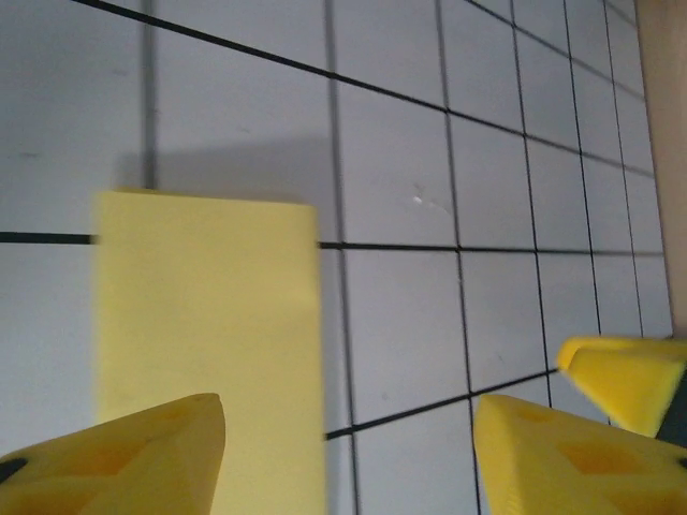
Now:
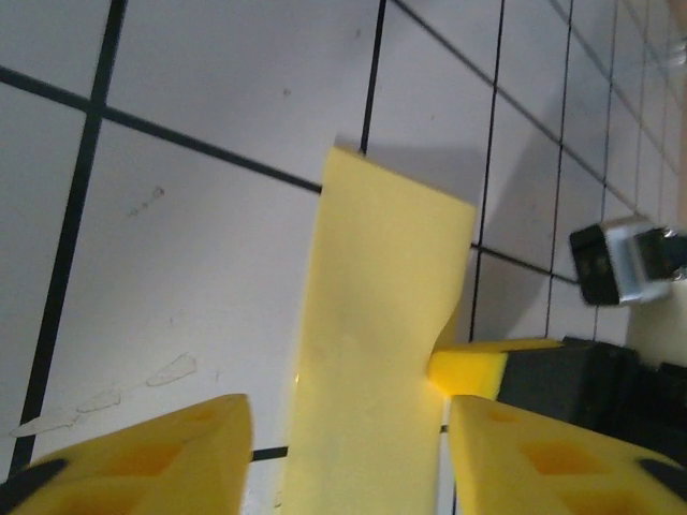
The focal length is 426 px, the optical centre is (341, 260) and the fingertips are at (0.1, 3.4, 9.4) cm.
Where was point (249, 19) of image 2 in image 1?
out of view
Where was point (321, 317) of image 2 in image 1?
[120, 365]
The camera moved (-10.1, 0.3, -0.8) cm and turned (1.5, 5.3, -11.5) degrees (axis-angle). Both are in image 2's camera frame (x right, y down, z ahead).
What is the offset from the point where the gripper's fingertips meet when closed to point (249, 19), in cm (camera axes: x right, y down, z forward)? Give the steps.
Same point in image 1: out of view, so can't triangulate
Depth ≈ 14.6 cm
Right of the camera = (x − centre x) × depth ÷ focal length = (249 − 341) × 14.6 ÷ 426 = -3.2 cm
Down from the camera = (y − centre y) × depth ÷ focal length = (19 − 260) × 14.6 ÷ 426 = -8.3 cm
From the fingertips = (right, down, depth) − fingertips = (-3.2, -8.3, 14.6) − (0.1, 3.4, 9.4) = (-3.3, -11.7, 5.2) cm
If I closed now, would that point be between the fingertips? no
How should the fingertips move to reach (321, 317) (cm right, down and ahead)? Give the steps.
Same point in image 1: (120, 365)
Lens distortion: small
With the camera's turn undone = (120, 365) rotated by (-1.5, -5.3, 11.5) degrees = (47, 330)
Shift in x = 47 − 321 = -274 px
Pixels from centre = 47 − 341 = -294 px
Depth = (focal length × move right − pixels from centre × move ahead) ÷ shift = (426 × (-10.1) − (-294) × (-0.8)) ÷ (-274) = (-4302.6 − 235.2) ÷ (-274) = -4537.8 ÷ (-274) = 16.6 cm
Right of the camera = (x − centre x) × depth ÷ focal length = (321 − 341) × 16.6 ÷ 426 = -0.8 cm
Down from the camera = (y − centre y) × depth ÷ focal length = (317 − 260) × 16.6 ÷ 426 = 2.2 cm
From the fingertips = (right, down, depth) − fingertips = (-0.8, 2.2, 16.6) − (0.1, 3.4, 9.4) = (-0.9, -1.2, 7.2) cm
If I closed now, would that point be between the fingertips? no
